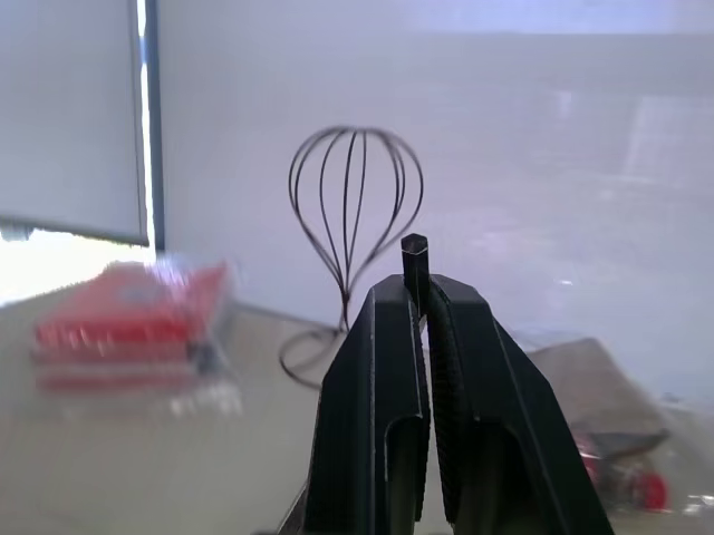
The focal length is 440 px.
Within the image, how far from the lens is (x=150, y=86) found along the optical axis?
74.5 cm

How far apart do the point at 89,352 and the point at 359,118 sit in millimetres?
437

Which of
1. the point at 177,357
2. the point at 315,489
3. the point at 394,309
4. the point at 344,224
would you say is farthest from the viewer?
the point at 344,224

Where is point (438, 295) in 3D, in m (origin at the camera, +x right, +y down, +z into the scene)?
(0.017, 0.005, 0.084)

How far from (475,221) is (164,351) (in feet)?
1.37

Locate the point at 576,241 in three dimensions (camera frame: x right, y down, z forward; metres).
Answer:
(0.285, -0.034, 0.557)

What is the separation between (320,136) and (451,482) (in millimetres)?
619

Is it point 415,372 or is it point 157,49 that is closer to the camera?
point 415,372

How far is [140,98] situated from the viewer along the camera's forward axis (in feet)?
2.49

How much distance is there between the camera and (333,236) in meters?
0.66

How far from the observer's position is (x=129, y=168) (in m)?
0.80

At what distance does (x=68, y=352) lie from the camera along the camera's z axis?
1.445 feet

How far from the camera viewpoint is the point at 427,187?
60.6 cm

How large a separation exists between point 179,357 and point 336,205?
0.31m

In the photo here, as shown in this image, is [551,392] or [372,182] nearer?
[551,392]

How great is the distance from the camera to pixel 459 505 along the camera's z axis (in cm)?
6.8

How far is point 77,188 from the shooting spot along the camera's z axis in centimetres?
79.7

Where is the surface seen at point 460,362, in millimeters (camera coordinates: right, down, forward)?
(16, 14, 67)

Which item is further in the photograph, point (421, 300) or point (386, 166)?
point (386, 166)

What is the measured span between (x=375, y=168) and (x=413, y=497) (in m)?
0.59

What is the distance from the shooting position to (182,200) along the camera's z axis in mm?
800

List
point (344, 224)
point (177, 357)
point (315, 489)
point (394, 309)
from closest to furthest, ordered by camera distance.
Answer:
point (315, 489)
point (394, 309)
point (177, 357)
point (344, 224)

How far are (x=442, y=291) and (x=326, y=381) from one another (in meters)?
0.03
